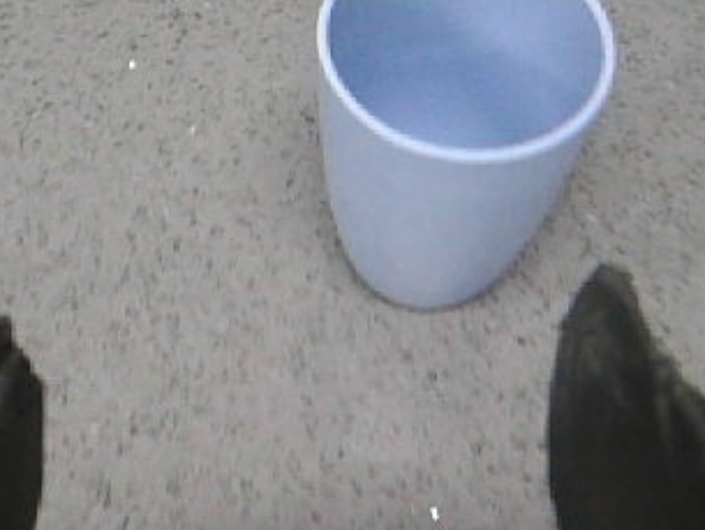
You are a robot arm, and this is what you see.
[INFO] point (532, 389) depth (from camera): 0.363 meters
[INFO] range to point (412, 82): 0.359 meters
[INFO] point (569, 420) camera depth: 0.115 meters
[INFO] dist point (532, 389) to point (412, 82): 0.104 meters
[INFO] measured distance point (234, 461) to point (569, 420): 0.243 meters
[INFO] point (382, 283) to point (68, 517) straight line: 0.116 meters
